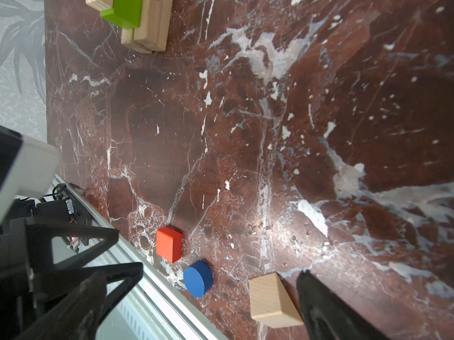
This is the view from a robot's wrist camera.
If the arm must grab whichever item is horizontally nearer the left edge of the image, which does it take, the lime-green brick located at column 124, row 14 or the light-wood block located at column 273, row 310? the lime-green brick
So that the arms' paths don't cross, which object should the right-hand arm in the image handle, the lime-green brick located at column 124, row 14 or the light-wood block located at column 273, row 310? the light-wood block
